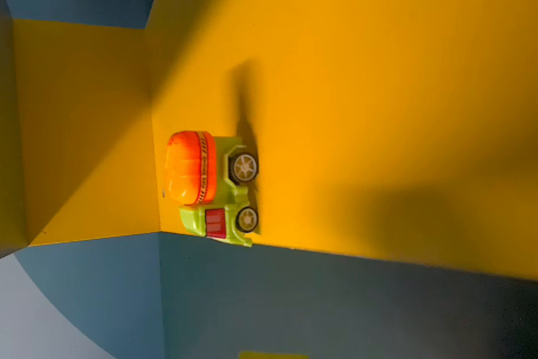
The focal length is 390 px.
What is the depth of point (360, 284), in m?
0.13
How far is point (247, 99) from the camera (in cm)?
17.9
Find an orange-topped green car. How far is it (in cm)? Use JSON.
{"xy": [210, 164], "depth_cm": 16.5}
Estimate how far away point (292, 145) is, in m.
0.14
